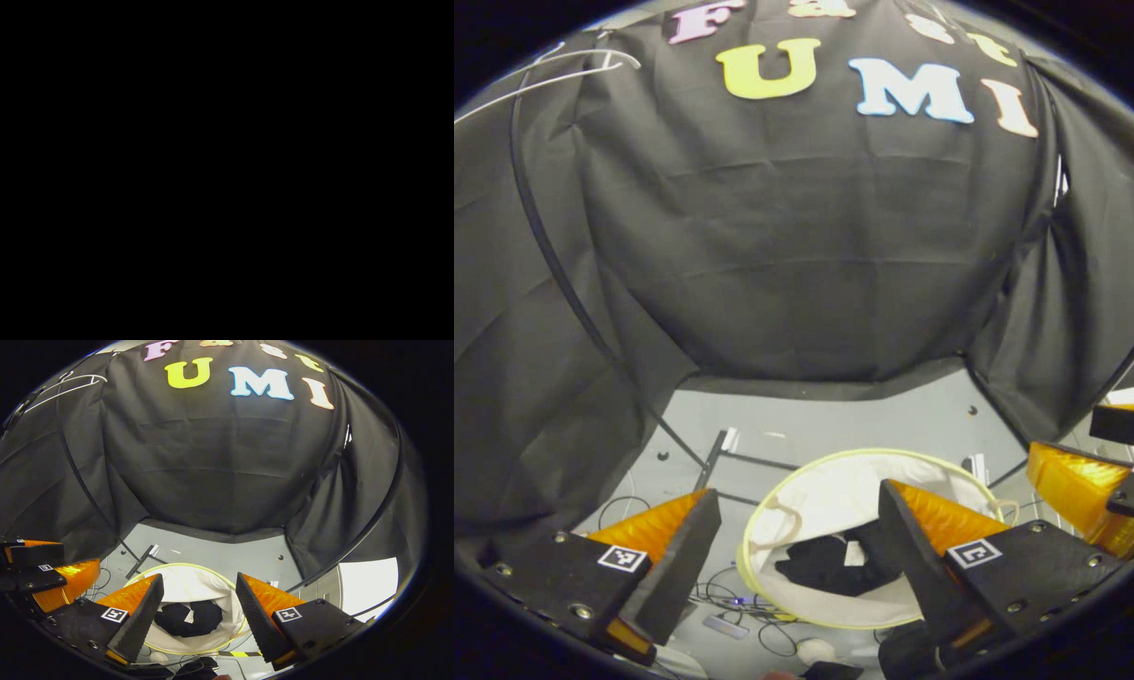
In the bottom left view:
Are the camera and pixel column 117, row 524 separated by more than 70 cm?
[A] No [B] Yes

[B] Yes

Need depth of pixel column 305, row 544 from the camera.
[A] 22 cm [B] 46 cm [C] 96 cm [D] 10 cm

[C] 96 cm

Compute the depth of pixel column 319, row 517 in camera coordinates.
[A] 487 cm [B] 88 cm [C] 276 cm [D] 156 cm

[B] 88 cm

